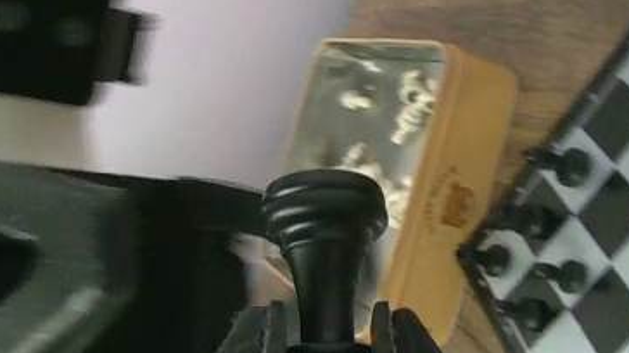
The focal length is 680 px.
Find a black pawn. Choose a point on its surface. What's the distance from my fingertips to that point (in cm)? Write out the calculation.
Where the fingertips would meet: pixel (329, 347), depth: about 9.5 cm
Black pawn: pixel (572, 163), depth: about 32.8 cm
Forward = object depth - fingertip depth = 32.8 - 9.5 = 23.3 cm
Right of the fingertips: about 12.2 cm
Down from the fingertips: about -0.5 cm
Total distance = sqrt(forward^2 + right^2 + down^2) = sqrt(23.3^2 + 12.2^2 + (-0.5)^2) = 26.3 cm
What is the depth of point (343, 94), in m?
0.560
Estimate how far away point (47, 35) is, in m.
0.173
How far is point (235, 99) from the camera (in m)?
0.677
